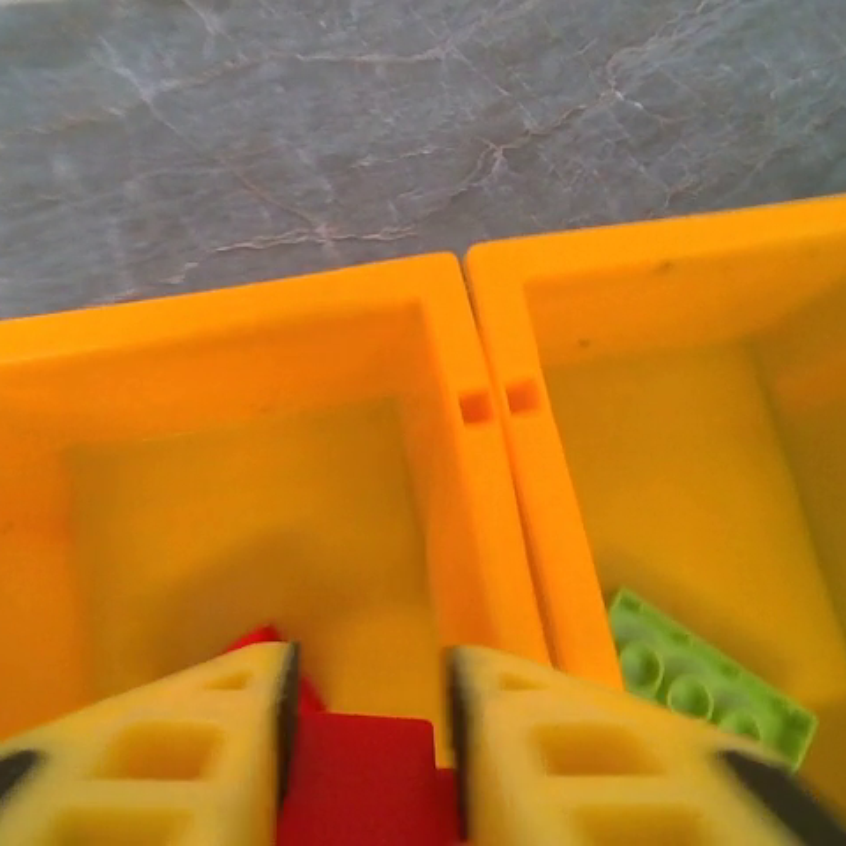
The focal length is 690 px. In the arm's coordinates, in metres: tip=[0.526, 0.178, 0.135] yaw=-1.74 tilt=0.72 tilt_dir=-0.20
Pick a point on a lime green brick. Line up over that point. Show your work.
Lime green brick: pixel (672, 668)
Going straight down, the gripper lands at: (367, 637)
Offset right in the image ~ 0.085 m
Offset up in the image ~ -0.009 m
Image right, in the arm's axes = (cos(yaw), sin(yaw)) = (cos(-1.74), sin(-1.74)) = (-0.168, -0.986)
Image up, in the arm's axes = (-sin(yaw), cos(yaw)) = (0.986, -0.168)
Move = offset right * image right + offset up * image up = 0.085 * (-0.168, -0.986) + (-0.009) * (0.986, -0.168) = (-0.023, -0.082) m
New position = tip + move = (0.526, 0.178) + (-0.023, -0.082) = (0.503, 0.096) m
Length of the move = sqrt((-0.023)**2 + (-0.082)**2) = 0.085 m
Lined up before the move (within 0.02 m)? 0.085 >= 0.02, so no
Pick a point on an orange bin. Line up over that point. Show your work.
Orange bin: pixel (115, 489)
Going straight down, the gripper lands at: (367, 637)
Offset right in the image ~ -0.075 m
Offset up in the image ~ 0.042 m
Image right, in the arm's axes = (cos(yaw), sin(yaw)) = (cos(-1.74), sin(-1.74)) = (-0.168, -0.986)
Image up, in the arm's axes = (-sin(yaw), cos(yaw)) = (0.986, -0.168)
Move = offset right * image right + offset up * image up = -0.075 * (-0.168, -0.986) + 0.042 * (0.986, -0.168) = (0.054, 0.067) m
New position = tip + move = (0.526, 0.178) + (0.054, 0.067) = (0.580, 0.245) m
Length of the move = sqrt(0.054**2 + 0.067**2) = 0.086 m
Lined up before the move (within 0.02 m)? 0.086 >= 0.02, so no
